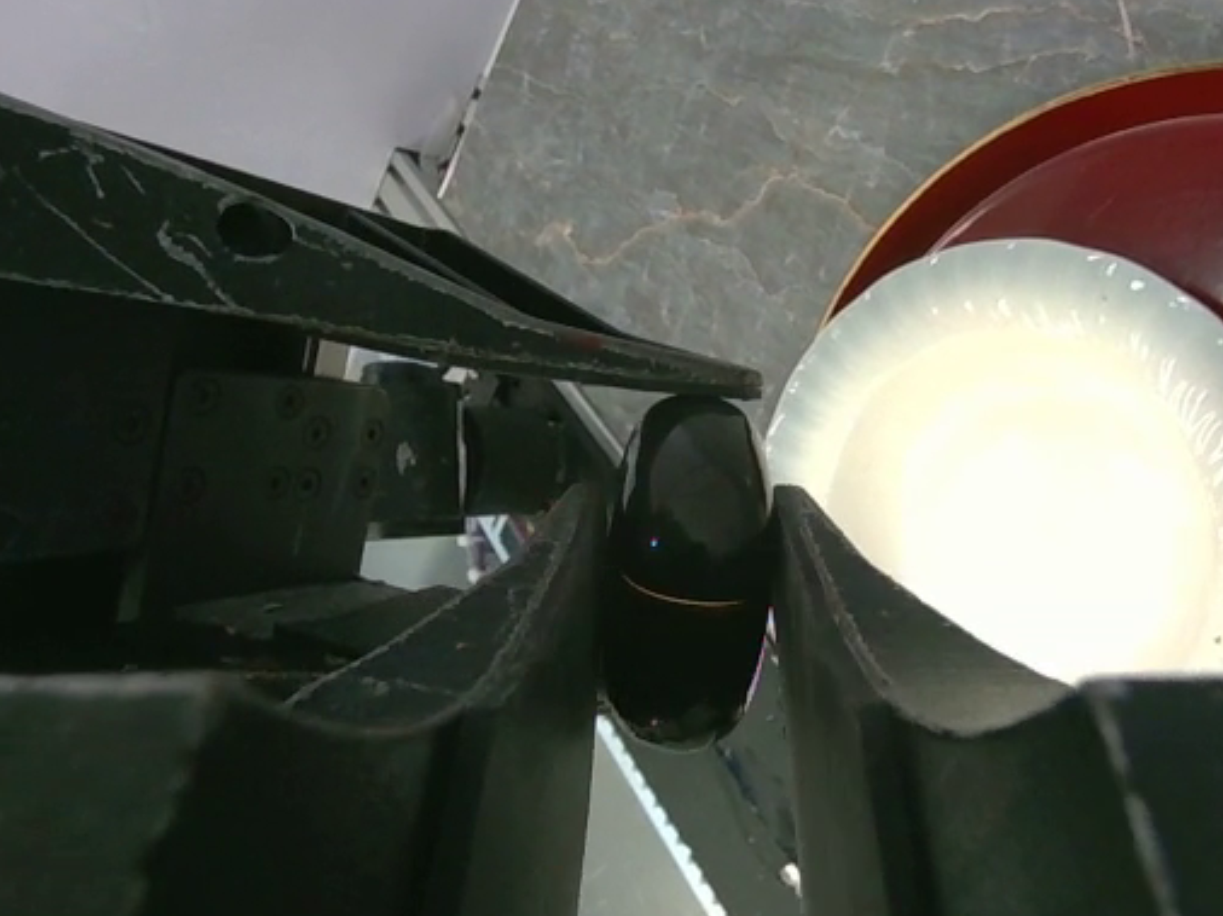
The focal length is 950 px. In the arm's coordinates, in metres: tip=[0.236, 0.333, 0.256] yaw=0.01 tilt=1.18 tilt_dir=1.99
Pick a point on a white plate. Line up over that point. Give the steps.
White plate: at (1023, 472)
Going straight down, the gripper lands at: (1167, 503)
Gap right in the image ≈ -0.051 m
Gap up in the image ≈ 0.012 m
Image right, in the arm's axes = (cos(yaw), sin(yaw)) = (cos(0.01), sin(0.01)) = (1.000, 0.010)
Image up, in the arm's axes = (-sin(yaw), cos(yaw)) = (-0.010, 1.000)
Move = gap right · image right + gap up · image up = -0.051 · (1.000, 0.010) + 0.012 · (-0.010, 1.000) = (-0.051, 0.011) m
Target = tip + move = (0.236, 0.333) + (-0.051, 0.011) = (0.185, 0.344) m
Length of the move = √((-0.051)² + 0.011²) = 0.052 m
Lined up before moving (within 0.02 m)? 0.052 ≥ 0.02, so no
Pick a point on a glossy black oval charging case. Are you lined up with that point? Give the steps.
Glossy black oval charging case: at (687, 566)
Going straight down, the gripper lands at: (1167, 503)
Gap right in the image ≈ 0.018 m, ignoring height (the point only appears left of the landing spot because of the viewpoint)
Gap up in the image ≈ -0.008 m
Image right, in the arm's axes = (cos(yaw), sin(yaw)) = (cos(0.01), sin(0.01)) = (1.000, 0.010)
Image up, in the arm's axes = (-sin(yaw), cos(yaw)) = (-0.010, 1.000)
Move = gap right · image right + gap up · image up = 0.018 · (1.000, 0.010) + (-0.008) · (-0.010, 1.000) = (0.018, -0.008) m
Target = tip + move = (0.236, 0.333) + (0.018, -0.008) = (0.254, 0.325) m
Length of the move = √(0.018² + (-0.008)²) = 0.01970 m
Lined up (within 0.02 m)? 0.01970 < 0.02, so yes
